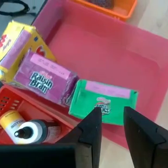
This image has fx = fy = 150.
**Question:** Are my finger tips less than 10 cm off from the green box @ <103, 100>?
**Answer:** yes

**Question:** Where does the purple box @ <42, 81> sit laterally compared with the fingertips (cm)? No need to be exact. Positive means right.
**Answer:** -8

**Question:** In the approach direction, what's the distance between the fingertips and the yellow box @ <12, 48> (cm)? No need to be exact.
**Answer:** 9

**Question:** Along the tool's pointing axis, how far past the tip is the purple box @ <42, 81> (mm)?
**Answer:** 75

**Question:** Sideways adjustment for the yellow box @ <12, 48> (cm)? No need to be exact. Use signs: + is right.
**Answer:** -11

